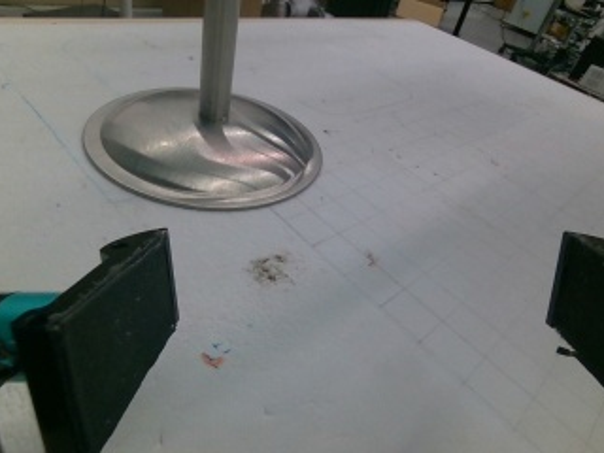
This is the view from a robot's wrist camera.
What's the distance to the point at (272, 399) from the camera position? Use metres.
Somewhere near 0.150 m.

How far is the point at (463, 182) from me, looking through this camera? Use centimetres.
It's about 30.5 cm away.

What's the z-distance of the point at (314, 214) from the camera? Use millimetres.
Roughly 238 mm.

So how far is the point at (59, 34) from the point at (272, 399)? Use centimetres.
About 36.5 cm, straight-line.

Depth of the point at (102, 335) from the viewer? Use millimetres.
About 67 mm from the camera.

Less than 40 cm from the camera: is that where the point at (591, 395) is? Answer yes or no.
Yes.

